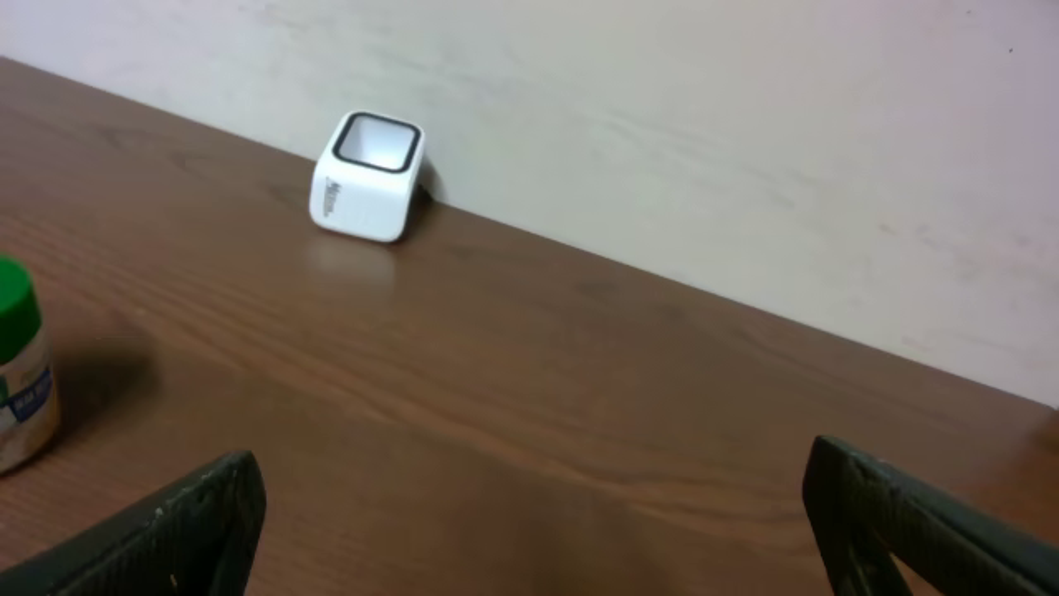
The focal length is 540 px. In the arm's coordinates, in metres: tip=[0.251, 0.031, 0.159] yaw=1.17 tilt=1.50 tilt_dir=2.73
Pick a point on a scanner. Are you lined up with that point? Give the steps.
Scanner: at (368, 177)
Spot straight below the gripper: below the picture
Offset right in the picture ≈ -0.126 m
Offset up in the picture ≈ 0.404 m
Picture right, in the arm's axes = (cos(yaw), sin(yaw)) = (cos(1.17), sin(1.17)) = (0.390, 0.921)
Picture up, in the arm's axes = (-sin(yaw), cos(yaw)) = (-0.921, 0.390)
Move = offset right × picture right + offset up × picture up = -0.126 × (0.390, 0.921) + 0.404 × (-0.921, 0.390) = (-0.421, 0.042) m
Target = tip + move = (0.251, 0.031) + (-0.421, 0.042) = (-0.170, 0.073) m
Length of the move = √((-0.421)² + 0.042²) = 0.423 m
Lined up (within 0.02 m)? 0.423 ≥ 0.02, so no
